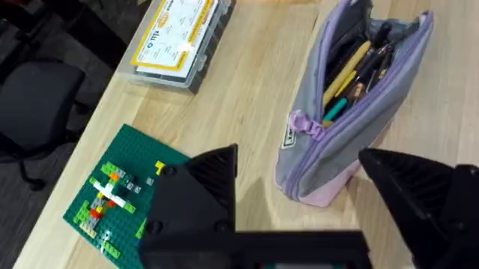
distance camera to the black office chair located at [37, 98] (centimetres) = 120.3
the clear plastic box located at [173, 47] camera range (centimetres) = 40.8
